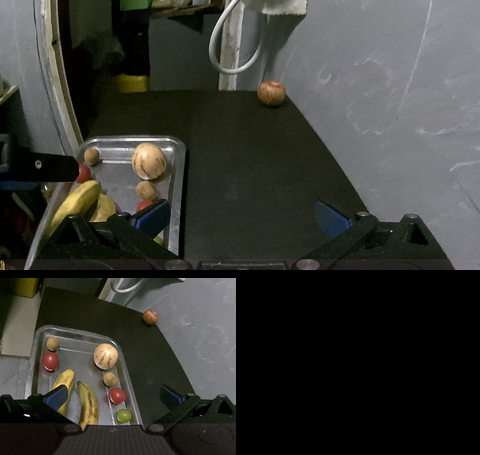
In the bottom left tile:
Operator: What's the depth to the black table seen at (151, 362)? Use a full sentence.
Robot: Looking through the camera, the black table seen at (151, 362) is about 42.3 cm away.
Operator: I'd like to know which is nearer the camera: the green fruit seen at (123, 415) or the reddish apple seen at (150, 317). Use a full sentence.
Robot: When the green fruit seen at (123, 415) and the reddish apple seen at (150, 317) are compared by distance to the camera, the closer is the green fruit.
Operator: Can I get the width of the pale striped melon seen at (105, 355)? Use a full sentence.
Robot: Width-wise, the pale striped melon seen at (105, 355) comes in at 5.1 cm.
